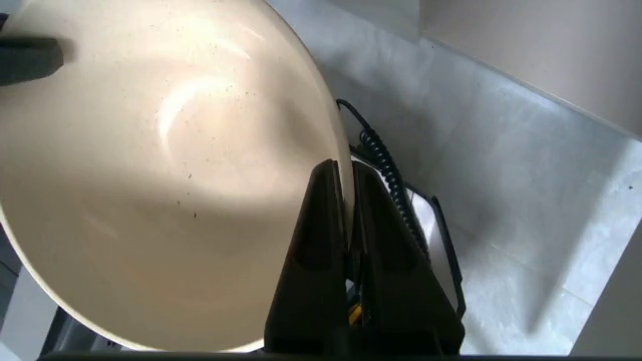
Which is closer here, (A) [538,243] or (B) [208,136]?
(B) [208,136]

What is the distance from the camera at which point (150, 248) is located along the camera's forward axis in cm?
17.6

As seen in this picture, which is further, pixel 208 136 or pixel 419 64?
pixel 419 64

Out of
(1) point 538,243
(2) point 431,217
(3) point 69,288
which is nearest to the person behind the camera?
(3) point 69,288

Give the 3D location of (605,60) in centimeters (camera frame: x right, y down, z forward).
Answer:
(38.5, -16.3, 44.9)

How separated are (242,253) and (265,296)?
2.9cm

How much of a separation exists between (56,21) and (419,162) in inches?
23.10

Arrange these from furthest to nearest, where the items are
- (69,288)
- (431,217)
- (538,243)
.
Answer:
(538,243)
(431,217)
(69,288)

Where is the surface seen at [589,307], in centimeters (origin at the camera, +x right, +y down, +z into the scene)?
(47.6, 22.5, 58.9)

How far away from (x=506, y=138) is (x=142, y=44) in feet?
1.986

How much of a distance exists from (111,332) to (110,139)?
9.6cm

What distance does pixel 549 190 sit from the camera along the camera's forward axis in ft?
1.923

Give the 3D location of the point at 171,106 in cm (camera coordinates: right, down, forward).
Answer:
(-8.2, -4.0, 18.1)

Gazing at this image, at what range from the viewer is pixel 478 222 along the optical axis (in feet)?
2.047

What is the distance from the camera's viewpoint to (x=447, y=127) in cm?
62.1

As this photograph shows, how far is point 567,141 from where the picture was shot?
57.1cm

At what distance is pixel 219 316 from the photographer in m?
0.154

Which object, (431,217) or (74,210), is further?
(431,217)

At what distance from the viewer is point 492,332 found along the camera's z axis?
637 mm

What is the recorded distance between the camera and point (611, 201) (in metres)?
0.563

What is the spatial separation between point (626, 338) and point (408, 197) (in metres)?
0.314

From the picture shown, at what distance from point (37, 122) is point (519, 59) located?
54.8cm

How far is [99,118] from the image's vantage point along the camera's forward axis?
171 mm
